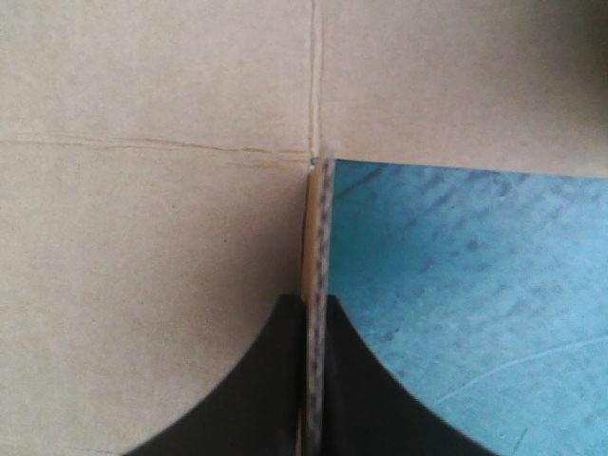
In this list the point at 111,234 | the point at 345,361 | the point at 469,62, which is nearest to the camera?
the point at 345,361

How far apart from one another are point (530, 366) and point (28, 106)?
177mm

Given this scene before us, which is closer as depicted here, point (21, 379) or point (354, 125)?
point (354, 125)

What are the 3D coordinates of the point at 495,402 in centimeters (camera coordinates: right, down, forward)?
(6.2, 6.3, 15.2)

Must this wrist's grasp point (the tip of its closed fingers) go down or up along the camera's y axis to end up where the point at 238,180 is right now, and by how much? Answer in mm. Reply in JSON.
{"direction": "up", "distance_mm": 40}

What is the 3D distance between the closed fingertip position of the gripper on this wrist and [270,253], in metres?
0.03

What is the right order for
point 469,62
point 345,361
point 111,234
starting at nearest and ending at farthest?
point 345,361, point 469,62, point 111,234

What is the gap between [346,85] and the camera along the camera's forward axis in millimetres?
138

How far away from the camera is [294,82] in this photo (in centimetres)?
13.9

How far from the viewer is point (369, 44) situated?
0.14 meters

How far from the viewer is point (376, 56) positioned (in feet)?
0.45

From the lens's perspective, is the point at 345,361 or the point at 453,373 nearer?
the point at 345,361

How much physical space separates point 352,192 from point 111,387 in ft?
0.35

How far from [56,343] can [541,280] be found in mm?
160

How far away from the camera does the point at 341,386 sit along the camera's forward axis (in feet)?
0.26

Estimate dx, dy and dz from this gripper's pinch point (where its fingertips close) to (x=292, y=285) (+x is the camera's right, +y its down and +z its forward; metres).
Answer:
(-0.005, -0.006, 0.029)

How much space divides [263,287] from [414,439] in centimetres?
9.3

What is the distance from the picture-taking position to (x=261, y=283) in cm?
15.2

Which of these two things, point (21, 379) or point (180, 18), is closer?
point (180, 18)

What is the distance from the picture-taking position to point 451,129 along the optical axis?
13.7 centimetres

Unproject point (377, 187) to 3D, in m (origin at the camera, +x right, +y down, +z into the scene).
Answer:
(0.023, -0.006, 0.144)

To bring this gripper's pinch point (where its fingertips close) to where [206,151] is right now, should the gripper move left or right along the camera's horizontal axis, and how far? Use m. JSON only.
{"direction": "left", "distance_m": 0.031}

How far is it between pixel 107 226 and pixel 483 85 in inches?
4.85

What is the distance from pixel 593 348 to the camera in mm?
145

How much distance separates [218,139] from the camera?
0.475 feet

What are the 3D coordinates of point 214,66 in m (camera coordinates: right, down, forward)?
(-0.027, -0.042, 0.141)

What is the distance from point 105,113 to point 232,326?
0.08 metres
